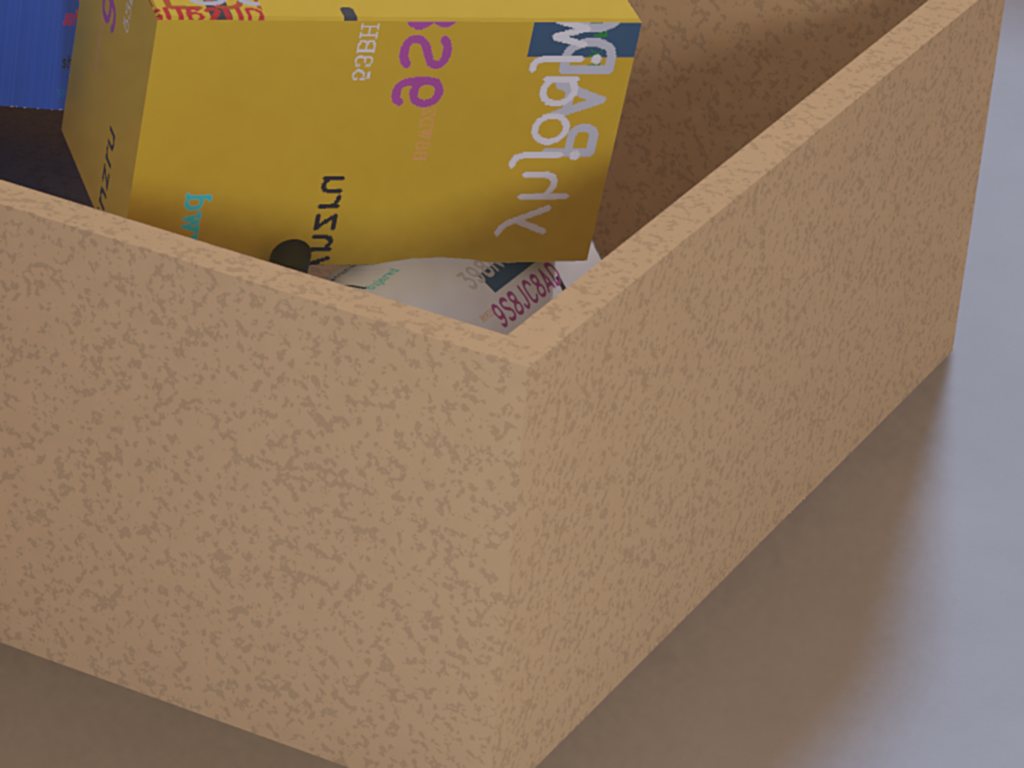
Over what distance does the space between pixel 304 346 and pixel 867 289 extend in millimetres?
231

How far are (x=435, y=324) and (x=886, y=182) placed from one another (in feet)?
0.72

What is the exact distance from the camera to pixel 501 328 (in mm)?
1044

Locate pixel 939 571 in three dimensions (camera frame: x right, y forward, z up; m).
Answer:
(0.114, 1.062, -0.050)

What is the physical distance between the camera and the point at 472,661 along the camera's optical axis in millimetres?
924

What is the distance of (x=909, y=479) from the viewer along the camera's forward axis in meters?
1.11

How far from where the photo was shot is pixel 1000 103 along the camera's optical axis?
53.28 inches

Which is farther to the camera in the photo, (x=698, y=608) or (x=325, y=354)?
(x=698, y=608)

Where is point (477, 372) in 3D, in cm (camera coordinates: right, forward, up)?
(-0.8, 89.2, 0.3)

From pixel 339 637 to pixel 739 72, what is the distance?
29.3 centimetres

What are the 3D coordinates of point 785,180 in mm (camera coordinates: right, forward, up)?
(69, 1004, 52)

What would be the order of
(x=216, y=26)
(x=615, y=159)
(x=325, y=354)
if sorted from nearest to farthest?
(x=325, y=354) < (x=216, y=26) < (x=615, y=159)

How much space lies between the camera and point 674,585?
39.96 inches

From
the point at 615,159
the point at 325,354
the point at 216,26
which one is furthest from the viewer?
the point at 615,159

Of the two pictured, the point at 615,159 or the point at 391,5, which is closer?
the point at 391,5

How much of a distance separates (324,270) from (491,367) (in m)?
0.30

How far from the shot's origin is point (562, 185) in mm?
1048

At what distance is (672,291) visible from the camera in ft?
3.13

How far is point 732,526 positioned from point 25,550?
190 millimetres

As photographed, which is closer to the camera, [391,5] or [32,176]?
[391,5]

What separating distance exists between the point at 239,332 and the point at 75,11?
0.19 meters

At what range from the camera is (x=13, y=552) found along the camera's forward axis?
97.8 cm

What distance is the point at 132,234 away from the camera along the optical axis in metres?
0.93
